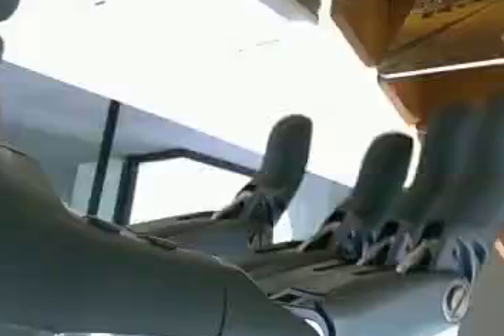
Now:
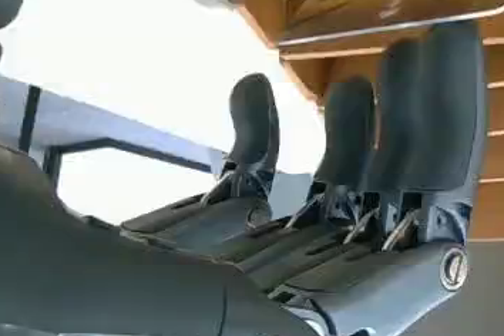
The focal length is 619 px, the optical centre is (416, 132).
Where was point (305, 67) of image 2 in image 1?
[406, 89]
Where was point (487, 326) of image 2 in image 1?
out of view
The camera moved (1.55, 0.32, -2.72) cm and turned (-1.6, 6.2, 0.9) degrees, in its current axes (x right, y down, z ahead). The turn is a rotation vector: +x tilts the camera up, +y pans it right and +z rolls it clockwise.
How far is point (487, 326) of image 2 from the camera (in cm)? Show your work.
In image 1: out of view, so can't triangulate
Depth by eye ≈ 34.4 cm
